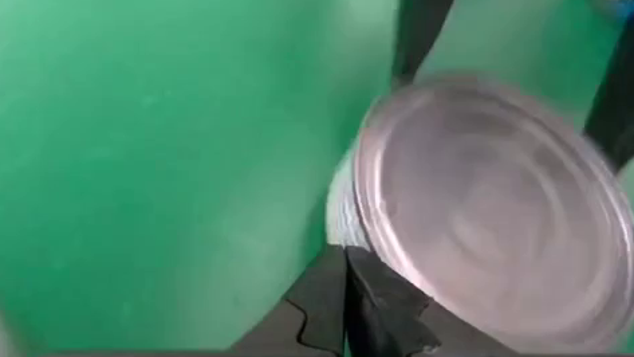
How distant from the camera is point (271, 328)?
63mm

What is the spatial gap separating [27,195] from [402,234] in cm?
9.6

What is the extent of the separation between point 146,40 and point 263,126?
4.9cm

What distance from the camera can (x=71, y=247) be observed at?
10.8 centimetres

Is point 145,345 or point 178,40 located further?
point 178,40

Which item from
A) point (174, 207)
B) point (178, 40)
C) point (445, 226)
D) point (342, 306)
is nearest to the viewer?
point (342, 306)

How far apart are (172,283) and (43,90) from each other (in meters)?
0.070

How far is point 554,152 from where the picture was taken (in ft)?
0.361

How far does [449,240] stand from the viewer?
9.3cm

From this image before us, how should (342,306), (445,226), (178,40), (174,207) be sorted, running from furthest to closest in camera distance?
(178,40), (174,207), (445,226), (342,306)

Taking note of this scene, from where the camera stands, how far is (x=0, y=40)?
0.129 m

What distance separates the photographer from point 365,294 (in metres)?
0.079

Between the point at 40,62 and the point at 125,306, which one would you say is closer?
the point at 125,306

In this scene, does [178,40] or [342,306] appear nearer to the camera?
[342,306]

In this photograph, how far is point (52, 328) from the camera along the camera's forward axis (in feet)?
0.323

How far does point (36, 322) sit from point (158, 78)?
79 mm

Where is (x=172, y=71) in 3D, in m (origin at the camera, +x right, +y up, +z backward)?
(-0.047, 0.035, -0.142)

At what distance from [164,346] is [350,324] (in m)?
0.048

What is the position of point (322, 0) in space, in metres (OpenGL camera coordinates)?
(0.002, 0.072, -0.178)

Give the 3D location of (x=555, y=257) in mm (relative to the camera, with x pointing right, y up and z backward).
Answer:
(54, -18, -98)

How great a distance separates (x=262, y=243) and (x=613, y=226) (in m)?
0.089

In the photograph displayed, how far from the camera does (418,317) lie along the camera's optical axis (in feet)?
0.221

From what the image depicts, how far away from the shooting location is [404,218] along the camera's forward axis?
0.306 ft
